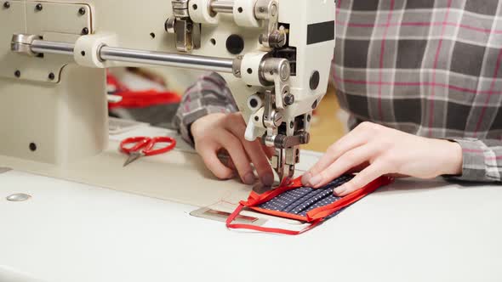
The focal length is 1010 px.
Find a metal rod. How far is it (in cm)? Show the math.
Position in the image: (141, 57)
Edge pixels: (31, 45), (231, 65)
Size in pixels = sqrt((231 - 31)^2 + (65 - 45)^2) = 201 px
True size ≈ 21.3 cm
Depth = focal length * true size / size in pixels = 1010 * 21.3 / 201 = 107.0 cm
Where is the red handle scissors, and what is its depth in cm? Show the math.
Position in the image: (145, 147)
Edge pixels: (121, 150), (175, 142)
Size in pixels = sqrt((175 - 121)^2 + (150 - 142)^2) = 55 px
True size ≈ 6.7 cm
Depth = focal length * true size / size in pixels = 1010 * 6.7 / 55 = 123.0 cm
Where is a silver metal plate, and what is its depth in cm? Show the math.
Position in the image: (225, 216)
Edge pixels: (191, 211), (265, 222)
Size in pixels = sqrt((265 - 191)^2 + (222 - 211)^2) = 75 px
True size ≈ 7.4 cm
Depth = focal length * true size / size in pixels = 1010 * 7.4 / 75 = 99.7 cm
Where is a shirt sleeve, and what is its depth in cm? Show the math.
Position in the image: (203, 103)
Edge pixels: (176, 128), (225, 81)
Size in pixels = sqrt((225 - 176)^2 + (128 - 81)^2) = 68 px
True size ≈ 8.6 cm
Depth = focal length * true size / size in pixels = 1010 * 8.6 / 68 = 127.7 cm
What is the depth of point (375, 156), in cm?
108.1
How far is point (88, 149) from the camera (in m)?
1.191
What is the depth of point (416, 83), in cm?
131.7
